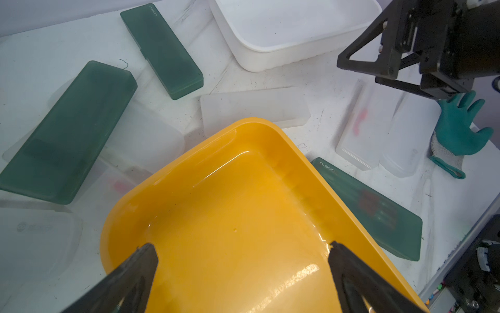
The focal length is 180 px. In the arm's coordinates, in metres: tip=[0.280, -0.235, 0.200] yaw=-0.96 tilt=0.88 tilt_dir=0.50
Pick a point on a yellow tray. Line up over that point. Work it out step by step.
Yellow tray: pixel (240, 215)
Where the gripper would land: (230, 241)
Gap right in the image ≈ 0.015 m
Gap up in the image ≈ 0.034 m
Image right, in the arm's axes = (cos(yaw), sin(yaw)) = (cos(-0.96), sin(-0.96)) = (0.574, -0.819)
Image up, in the arm's axes = (-sin(yaw), cos(yaw)) = (0.819, 0.574)
Move = gap right · image right + gap up · image up = 0.015 · (0.574, -0.819) + 0.034 · (0.819, 0.574) = (0.036, 0.007) m
Target = tip + move = (0.280, -0.235) + (0.036, 0.007) = (0.316, -0.228) m
Distance to move = √(0.036² + 0.007²) = 0.037 m
Lined up before the move (within 0.02 m)? 0.037 ≥ 0.02, so no
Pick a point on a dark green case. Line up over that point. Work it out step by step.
Dark green case: pixel (176, 68)
Where the gripper would land: (230, 241)
Gap right in the image ≈ -0.108 m
Gap up in the image ≈ 0.266 m
Image right, in the arm's axes = (cos(yaw), sin(yaw)) = (cos(-0.96), sin(-0.96)) = (0.574, -0.819)
Image up, in the arm's axes = (-sin(yaw), cos(yaw)) = (0.819, 0.574)
Move = gap right · image right + gap up · image up = -0.108 · (0.574, -0.819) + 0.266 · (0.819, 0.574) = (0.156, 0.241) m
Target = tip + move = (0.280, -0.235) + (0.156, 0.241) = (0.436, 0.006) m
Distance to move = √(0.156² + 0.241²) = 0.287 m
Lined up before the move (within 0.02 m)? 0.287 ≥ 0.02, so no
